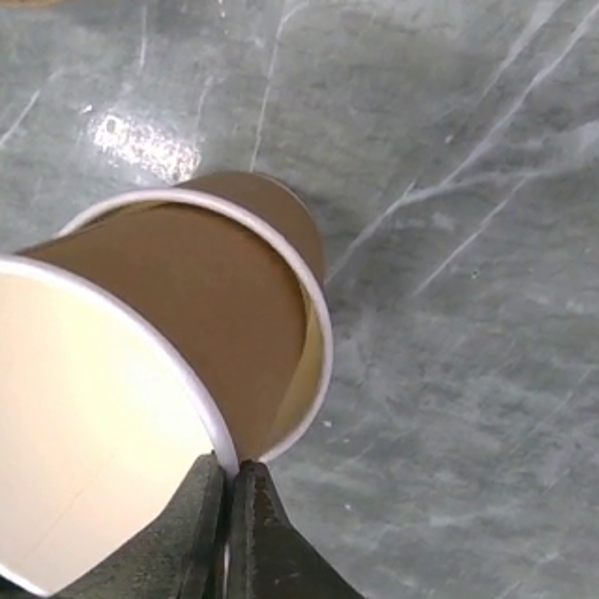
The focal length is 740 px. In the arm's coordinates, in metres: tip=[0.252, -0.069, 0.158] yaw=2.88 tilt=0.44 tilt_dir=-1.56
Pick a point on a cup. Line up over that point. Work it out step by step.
Cup: at (58, 377)
Spot straight below the gripper: (251, 430)
Error right in the picture ~ -0.055 m
Error up in the picture ~ -0.001 m
Picture right, in the arm's axes = (cos(yaw), sin(yaw)) = (cos(2.88), sin(2.88)) = (-0.966, 0.259)
Picture up, in the arm's axes = (-sin(yaw), cos(yaw)) = (-0.259, -0.966)
Move = error right * picture right + error up * picture up = -0.055 * (-0.966, 0.259) + (-0.001) * (-0.259, -0.966) = (0.053, -0.013) m
New position = tip + move = (0.252, -0.069) + (0.053, -0.013) = (0.305, -0.082) m
Distance to move = sqrt(0.053**2 + (-0.013)**2) = 0.055 m
Already lined up (within 0.02 m)? 0.055 >= 0.02, so no
